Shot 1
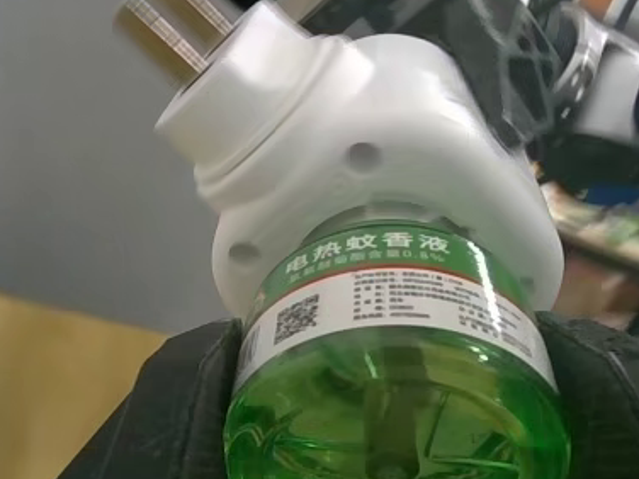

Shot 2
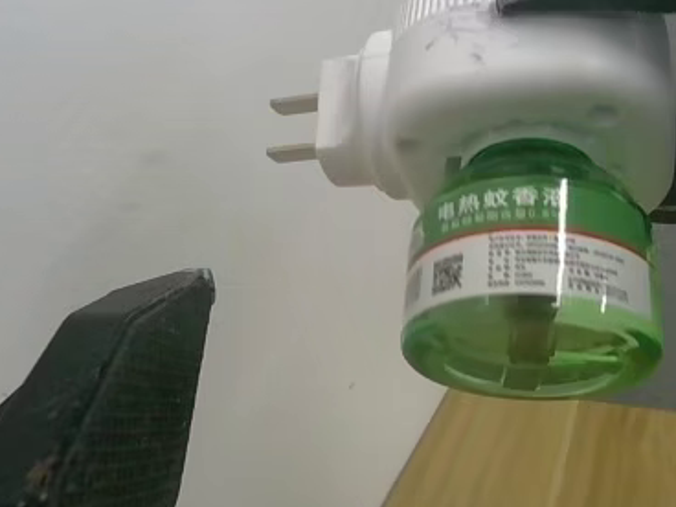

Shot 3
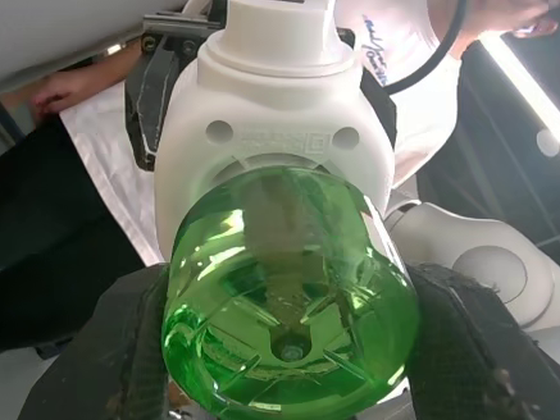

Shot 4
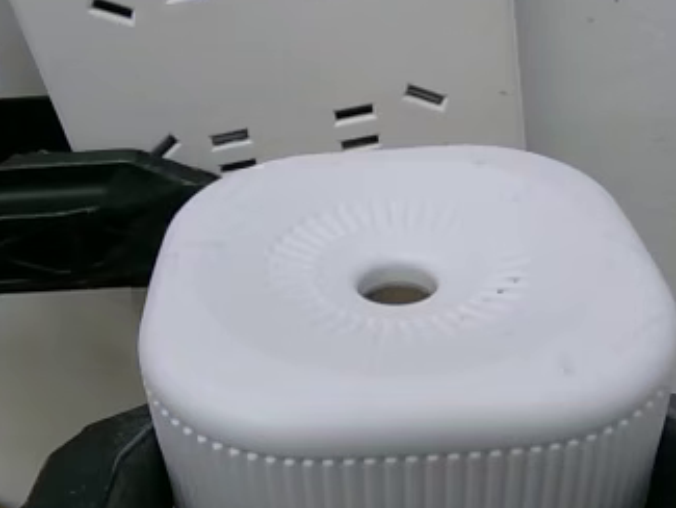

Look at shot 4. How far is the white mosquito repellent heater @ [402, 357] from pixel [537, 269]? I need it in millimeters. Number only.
22
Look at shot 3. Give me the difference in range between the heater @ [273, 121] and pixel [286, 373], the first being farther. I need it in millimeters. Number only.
21
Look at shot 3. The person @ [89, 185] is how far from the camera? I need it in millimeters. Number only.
809
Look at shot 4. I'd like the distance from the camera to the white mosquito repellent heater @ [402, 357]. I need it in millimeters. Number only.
78
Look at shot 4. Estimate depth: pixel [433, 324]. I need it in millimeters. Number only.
83
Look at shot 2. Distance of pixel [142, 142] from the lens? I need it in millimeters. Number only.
225
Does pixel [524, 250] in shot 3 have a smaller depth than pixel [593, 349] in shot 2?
No.
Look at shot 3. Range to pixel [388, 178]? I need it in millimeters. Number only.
115
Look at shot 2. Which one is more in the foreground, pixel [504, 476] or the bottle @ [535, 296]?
bottle @ [535, 296]
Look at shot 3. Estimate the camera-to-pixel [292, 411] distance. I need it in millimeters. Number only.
84
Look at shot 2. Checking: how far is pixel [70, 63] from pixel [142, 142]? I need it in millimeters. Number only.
35
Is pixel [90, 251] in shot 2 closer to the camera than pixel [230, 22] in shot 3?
No.
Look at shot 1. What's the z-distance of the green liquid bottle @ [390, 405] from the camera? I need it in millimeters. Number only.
76
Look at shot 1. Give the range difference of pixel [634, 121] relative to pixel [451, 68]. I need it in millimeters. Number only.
193
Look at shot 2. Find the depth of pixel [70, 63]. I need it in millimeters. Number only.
197
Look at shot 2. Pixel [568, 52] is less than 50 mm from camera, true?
No.
